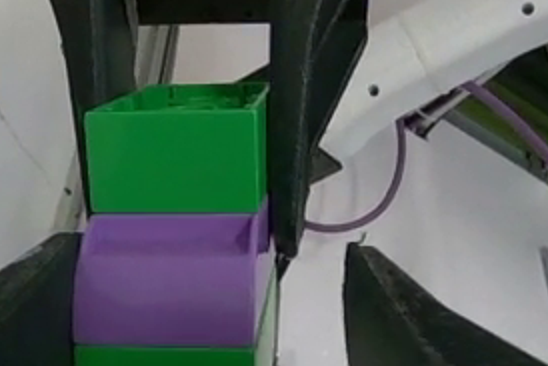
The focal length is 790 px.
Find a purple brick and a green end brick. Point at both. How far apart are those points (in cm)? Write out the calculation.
Purple brick: pixel (165, 279), depth ≈ 13.5 cm
Green end brick: pixel (173, 149), depth ≈ 14.4 cm
Difference across the image ≈ 2.3 cm
Depth difference = 14.4 - 13.5 = 0.9 cm
Straight-line distance = √(difference across the image² + depth difference²) = √(2.3² + 0.9²) = 2.5 cm
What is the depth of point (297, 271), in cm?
65.2
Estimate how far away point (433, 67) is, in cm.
47.8
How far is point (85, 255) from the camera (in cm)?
13.8
